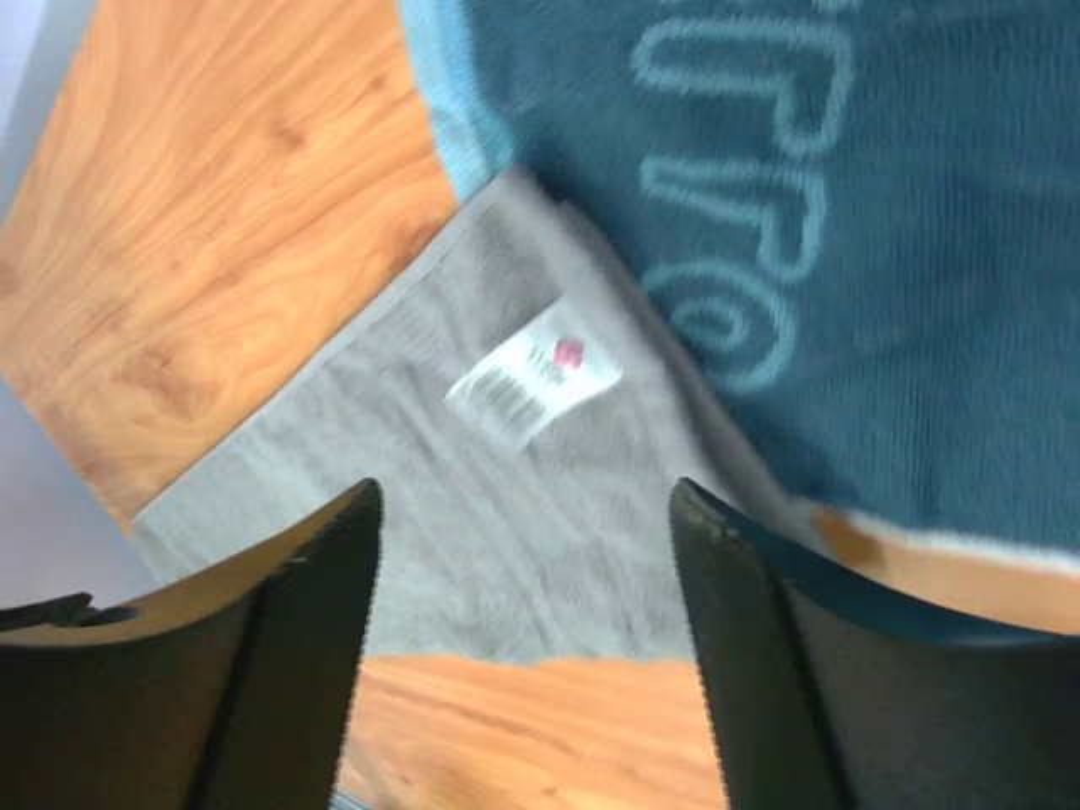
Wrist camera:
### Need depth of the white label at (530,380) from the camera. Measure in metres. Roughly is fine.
0.20

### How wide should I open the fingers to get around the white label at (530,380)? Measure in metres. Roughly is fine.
0.03

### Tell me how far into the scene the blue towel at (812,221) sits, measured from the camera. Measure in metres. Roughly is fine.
0.15

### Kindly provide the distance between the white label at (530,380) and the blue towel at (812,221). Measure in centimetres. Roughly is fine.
9

